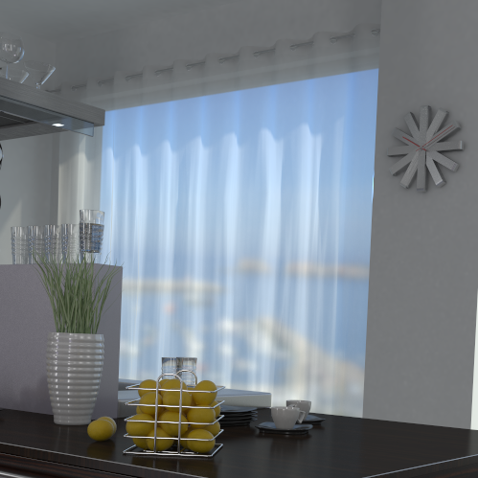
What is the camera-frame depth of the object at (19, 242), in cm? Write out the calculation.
Edges: (20, 226), (21, 264)
Actual size across the line of sight ≈ 11.9 cm
Apparent size = √((21 - 20)² + (264 - 226)²) = 38 px
Focal length ≈ 850 px
Distance from the camera = focal length · actual size / apparent size = 850 · 11.9 / 38 = 266.2 cm
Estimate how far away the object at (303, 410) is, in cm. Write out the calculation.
Edges: (291, 399), (314, 425)
Actual size across the line of sight ≈ 10.6 cm
Apparent size = √((314 - 291)² + (425 - 399)²) = 35 px
Distance from the camera = focal length · actual size / apparent size = 850 · 10.6 / 35 = 257.4 cm
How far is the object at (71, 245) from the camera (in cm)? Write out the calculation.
Edges: (70, 223), (70, 262)
Actual size across the line of sight ≈ 11.5 cm
Apparent size = 262 - 223 = 39 px
Distance from the camera = focal length · actual size / apparent size = 850 · 11.5 / 39 = 250.6 cm
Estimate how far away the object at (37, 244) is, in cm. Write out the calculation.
Edges: (35, 225), (36, 262)
Actual size across the line of sight ≈ 11.3 cm
Apparent size = √((36 - 35)² + (262 - 225)²) = 37 px
Distance from the camera = focal length · actual size / apparent size = 850 · 11.3 / 37 = 259.6 cm
